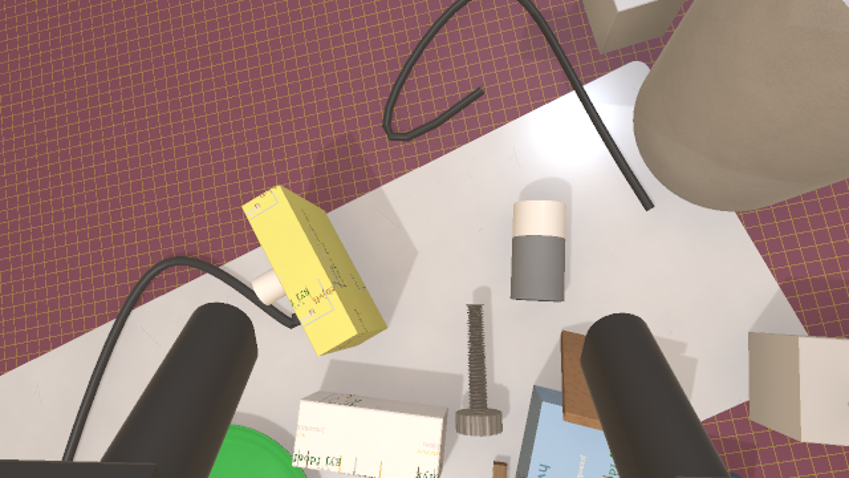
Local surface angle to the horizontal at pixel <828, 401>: 0°
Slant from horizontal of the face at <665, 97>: 89°
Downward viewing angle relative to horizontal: 79°
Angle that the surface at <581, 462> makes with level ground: 0°
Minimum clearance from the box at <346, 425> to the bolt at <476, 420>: 0.2 inches
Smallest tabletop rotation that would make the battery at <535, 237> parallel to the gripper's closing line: 88°
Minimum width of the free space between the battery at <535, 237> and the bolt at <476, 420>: 0.7 inches
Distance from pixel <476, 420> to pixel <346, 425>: 3.1 inches
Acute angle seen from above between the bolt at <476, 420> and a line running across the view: 89°
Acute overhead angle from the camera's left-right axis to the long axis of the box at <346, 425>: 6°
